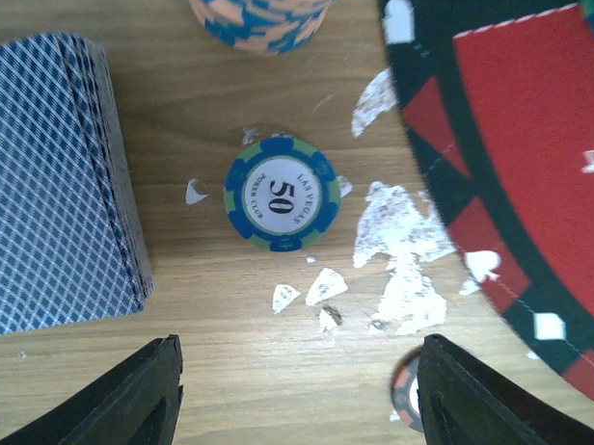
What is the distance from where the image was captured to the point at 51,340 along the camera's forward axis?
146 mm

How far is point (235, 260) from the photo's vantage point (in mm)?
145

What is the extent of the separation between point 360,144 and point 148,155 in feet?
0.253

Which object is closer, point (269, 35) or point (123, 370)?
point (123, 370)

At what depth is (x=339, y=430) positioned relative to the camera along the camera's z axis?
0.161 metres

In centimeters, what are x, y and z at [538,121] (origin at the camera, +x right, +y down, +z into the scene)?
(8.9, -3.7, 13.9)

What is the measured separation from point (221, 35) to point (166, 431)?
4.25 inches

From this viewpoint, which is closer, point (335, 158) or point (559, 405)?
point (335, 158)

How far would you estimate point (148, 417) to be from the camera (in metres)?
0.081

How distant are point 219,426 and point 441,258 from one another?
115 millimetres

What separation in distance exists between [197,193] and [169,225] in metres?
0.016

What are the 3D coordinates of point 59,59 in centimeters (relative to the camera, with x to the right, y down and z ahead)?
(-6.5, -4.5, 10.3)

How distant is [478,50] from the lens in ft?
0.437

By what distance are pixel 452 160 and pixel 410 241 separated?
3.4cm

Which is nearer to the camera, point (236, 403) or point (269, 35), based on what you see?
point (269, 35)

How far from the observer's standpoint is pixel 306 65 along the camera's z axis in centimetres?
13.3

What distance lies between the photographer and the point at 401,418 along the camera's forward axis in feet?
0.522

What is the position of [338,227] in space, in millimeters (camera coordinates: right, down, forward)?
(16, 2, 144)

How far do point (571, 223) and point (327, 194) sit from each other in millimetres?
98

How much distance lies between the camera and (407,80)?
0.134m

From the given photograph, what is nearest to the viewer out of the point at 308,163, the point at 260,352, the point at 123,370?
the point at 123,370

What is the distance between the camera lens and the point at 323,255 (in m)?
0.146

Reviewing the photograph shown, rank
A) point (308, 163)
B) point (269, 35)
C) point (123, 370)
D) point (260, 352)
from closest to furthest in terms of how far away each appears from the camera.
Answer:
point (123, 370) < point (269, 35) < point (308, 163) < point (260, 352)
